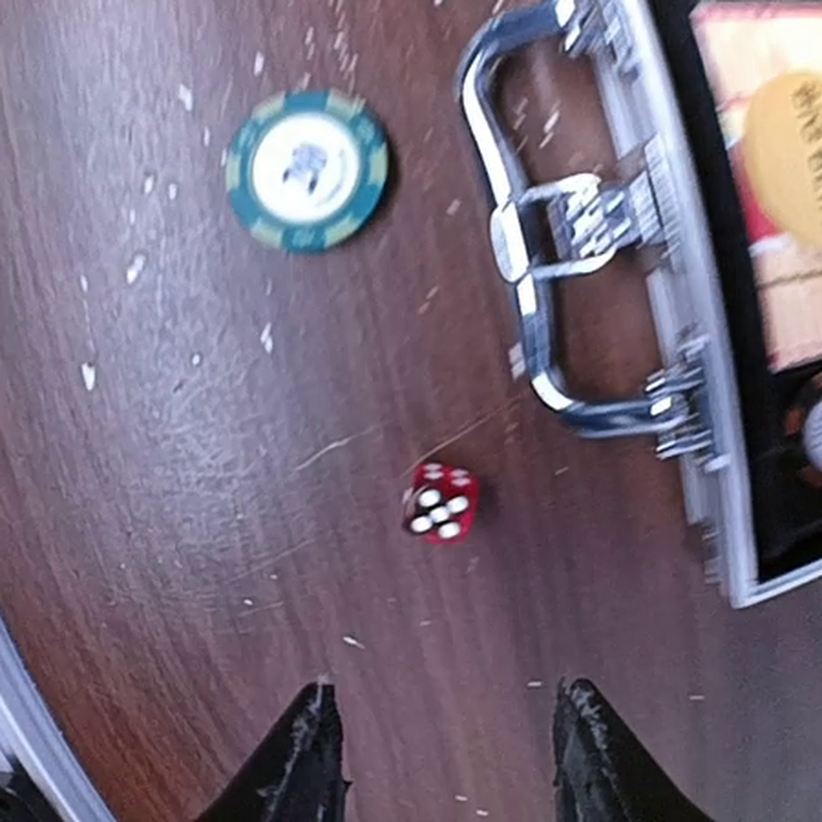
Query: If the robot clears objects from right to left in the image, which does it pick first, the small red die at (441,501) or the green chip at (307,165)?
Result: the small red die
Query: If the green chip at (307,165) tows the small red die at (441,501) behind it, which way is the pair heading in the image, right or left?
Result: left
